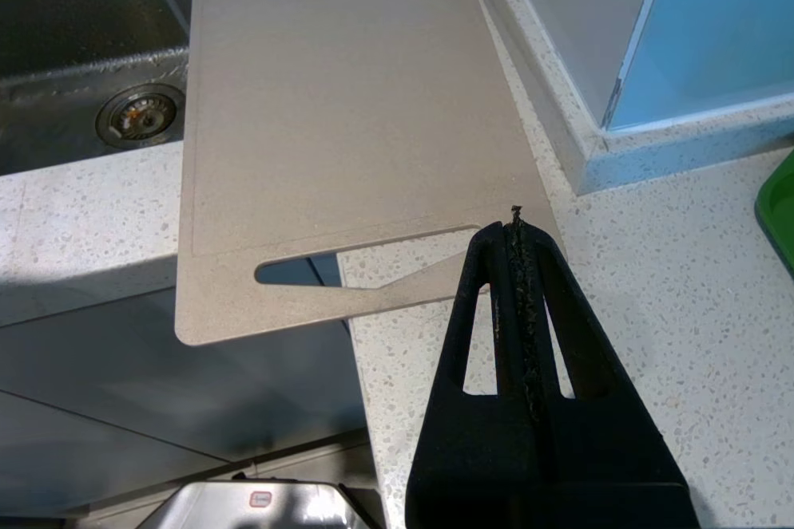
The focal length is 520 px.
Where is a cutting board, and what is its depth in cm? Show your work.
Pixel: (358, 148)
Edge pixels: (184, 156), (532, 156)
Size in pixels = 532 - 184 = 348 px
True size ≈ 24.9 cm
Distance = focal length · true size / size in pixels = 520 · 24.9 / 348 = 37.2 cm
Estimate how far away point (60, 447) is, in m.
0.628
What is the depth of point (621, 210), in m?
0.350
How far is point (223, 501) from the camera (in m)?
0.803
